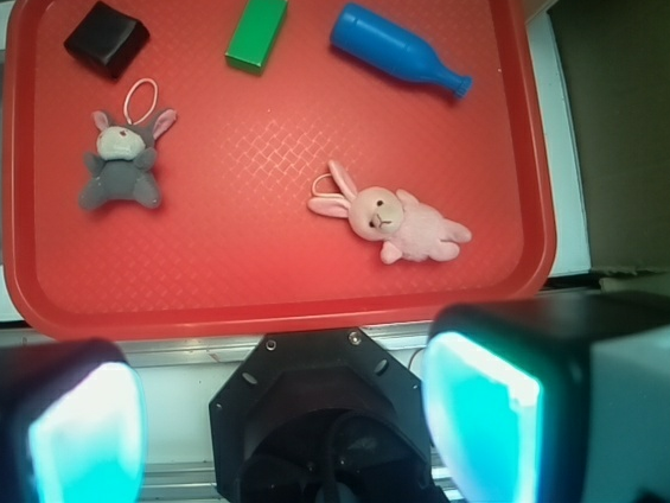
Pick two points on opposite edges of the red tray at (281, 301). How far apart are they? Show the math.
Actual size ~ 42.0 cm
Opposite edges: (4, 153), (539, 119)
Apparent size = sqrt((539 - 4)**2 + (153 - 119)**2) = 536 px
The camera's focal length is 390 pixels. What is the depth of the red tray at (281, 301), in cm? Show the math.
Depth = focal length * actual size / apparent size = 390 * 42.0 / 536 = 30.6 cm
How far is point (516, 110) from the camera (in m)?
0.307
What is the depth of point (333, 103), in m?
0.311
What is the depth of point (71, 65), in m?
0.314
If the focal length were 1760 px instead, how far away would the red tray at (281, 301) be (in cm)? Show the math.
Depth = focal length * actual size / apparent size = 1760 * 42.0 / 536 = 137.9 cm
